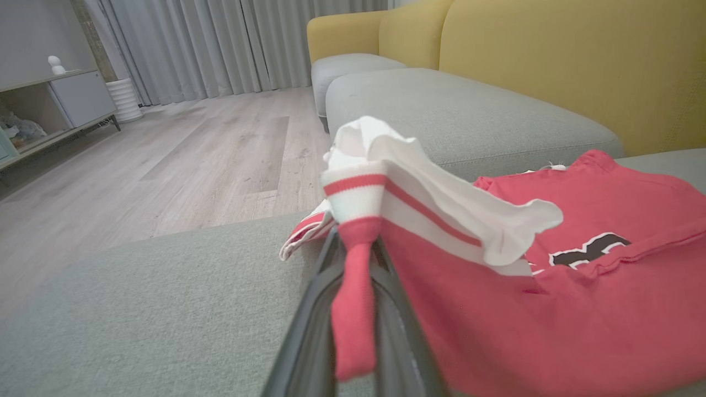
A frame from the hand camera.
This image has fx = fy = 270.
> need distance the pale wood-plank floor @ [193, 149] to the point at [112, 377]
1.76 m
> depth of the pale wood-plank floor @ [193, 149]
1.64 m
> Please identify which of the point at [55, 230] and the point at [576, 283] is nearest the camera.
the point at [576, 283]
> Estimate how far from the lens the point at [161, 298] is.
0.22 m
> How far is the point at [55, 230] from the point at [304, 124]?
1.39 m
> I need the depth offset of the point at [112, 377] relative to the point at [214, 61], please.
-2.79 m
